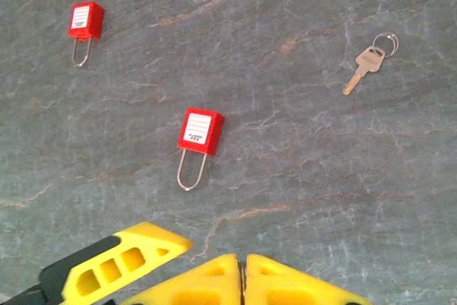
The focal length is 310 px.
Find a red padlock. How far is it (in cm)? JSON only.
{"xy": [87, 16], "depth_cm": 40.9}
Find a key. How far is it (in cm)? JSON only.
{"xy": [369, 61], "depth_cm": 29.3}
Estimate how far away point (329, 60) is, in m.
0.309
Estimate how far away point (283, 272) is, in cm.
7.8
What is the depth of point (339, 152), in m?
0.294
